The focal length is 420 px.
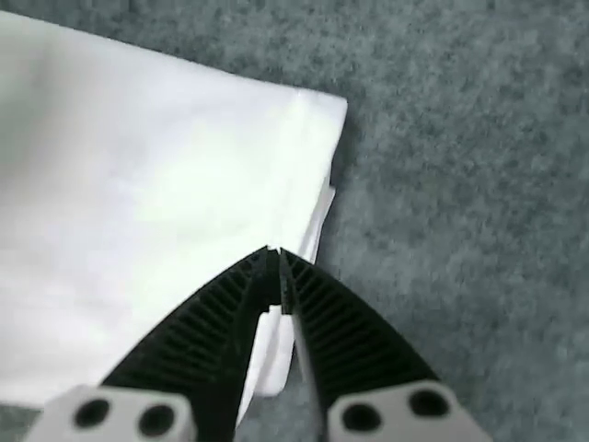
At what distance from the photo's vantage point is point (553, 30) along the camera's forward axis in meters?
0.15

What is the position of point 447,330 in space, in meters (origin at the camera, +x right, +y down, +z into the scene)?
(0.073, 0.053, 0.194)

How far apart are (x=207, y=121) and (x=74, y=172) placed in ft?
0.19

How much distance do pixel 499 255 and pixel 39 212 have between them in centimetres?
19.6

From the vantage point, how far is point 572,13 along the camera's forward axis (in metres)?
0.15

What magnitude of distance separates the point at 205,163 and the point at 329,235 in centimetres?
6.0

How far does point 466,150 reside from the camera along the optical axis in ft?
0.55

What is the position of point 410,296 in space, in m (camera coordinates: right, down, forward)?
(0.055, 0.037, 0.189)

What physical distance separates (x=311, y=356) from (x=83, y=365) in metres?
0.15

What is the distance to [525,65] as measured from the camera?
6.25 inches

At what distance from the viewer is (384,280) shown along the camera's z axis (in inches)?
7.32

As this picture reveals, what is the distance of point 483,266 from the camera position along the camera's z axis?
185 millimetres

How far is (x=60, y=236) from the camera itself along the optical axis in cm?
17.6

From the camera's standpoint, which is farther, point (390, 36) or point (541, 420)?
point (541, 420)

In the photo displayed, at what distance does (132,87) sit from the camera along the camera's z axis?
0.16m

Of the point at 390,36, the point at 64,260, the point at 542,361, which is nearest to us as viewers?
the point at 390,36

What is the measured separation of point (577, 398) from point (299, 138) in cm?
19.4

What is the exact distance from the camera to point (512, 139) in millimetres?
168

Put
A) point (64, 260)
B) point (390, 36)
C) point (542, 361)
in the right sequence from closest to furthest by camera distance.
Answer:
point (390, 36) → point (64, 260) → point (542, 361)

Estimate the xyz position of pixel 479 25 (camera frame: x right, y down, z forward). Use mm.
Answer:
(69, -69, 153)

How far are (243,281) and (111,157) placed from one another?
86mm

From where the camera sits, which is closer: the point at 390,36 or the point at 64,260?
the point at 390,36

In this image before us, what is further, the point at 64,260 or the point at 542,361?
the point at 542,361
